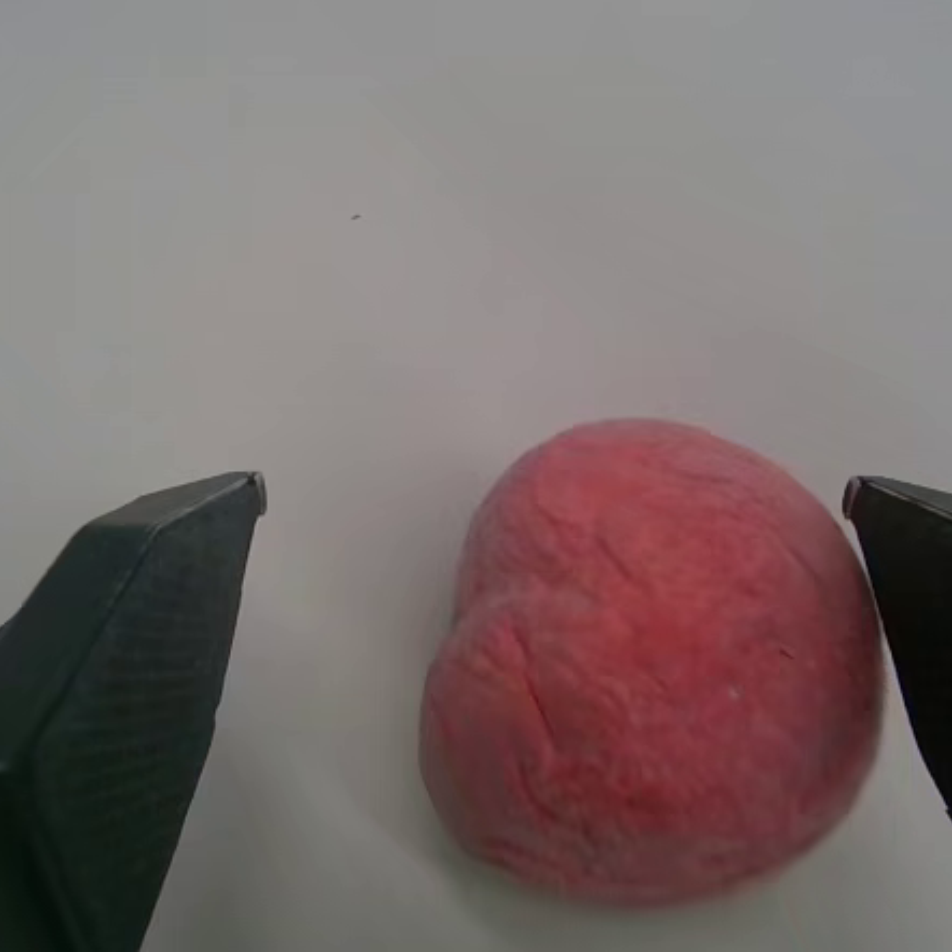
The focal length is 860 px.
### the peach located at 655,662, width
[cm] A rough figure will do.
4cm.

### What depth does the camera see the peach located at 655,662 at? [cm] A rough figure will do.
8cm.

